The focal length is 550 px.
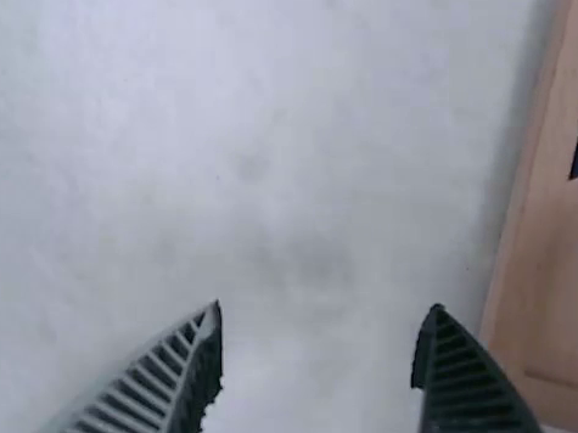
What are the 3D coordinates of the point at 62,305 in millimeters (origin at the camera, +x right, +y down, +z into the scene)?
(-66, 26, 156)

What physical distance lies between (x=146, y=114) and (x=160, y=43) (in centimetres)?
2.2

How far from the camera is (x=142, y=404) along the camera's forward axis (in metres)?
0.10

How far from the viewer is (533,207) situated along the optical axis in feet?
0.49

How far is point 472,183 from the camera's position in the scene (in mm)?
160

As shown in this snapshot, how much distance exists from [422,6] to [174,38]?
0.07m

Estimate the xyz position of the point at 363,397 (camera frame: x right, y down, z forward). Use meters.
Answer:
(0.020, 0.050, 0.153)

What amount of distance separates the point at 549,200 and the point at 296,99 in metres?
0.07

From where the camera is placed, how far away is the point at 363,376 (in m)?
0.15

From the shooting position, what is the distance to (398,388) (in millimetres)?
154

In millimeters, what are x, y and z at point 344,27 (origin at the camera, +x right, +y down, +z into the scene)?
(16, -56, 164)

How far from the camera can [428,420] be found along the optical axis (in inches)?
3.82

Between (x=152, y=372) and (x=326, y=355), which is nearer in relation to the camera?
(x=152, y=372)

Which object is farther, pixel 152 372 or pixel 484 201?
pixel 484 201

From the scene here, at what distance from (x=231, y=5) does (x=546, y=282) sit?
0.389 ft

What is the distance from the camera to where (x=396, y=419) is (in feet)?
0.50

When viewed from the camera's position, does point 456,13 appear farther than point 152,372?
Yes

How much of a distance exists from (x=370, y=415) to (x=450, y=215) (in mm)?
60

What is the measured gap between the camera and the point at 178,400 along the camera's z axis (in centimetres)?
9.6

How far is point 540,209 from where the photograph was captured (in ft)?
0.49

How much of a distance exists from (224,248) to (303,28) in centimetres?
6.9
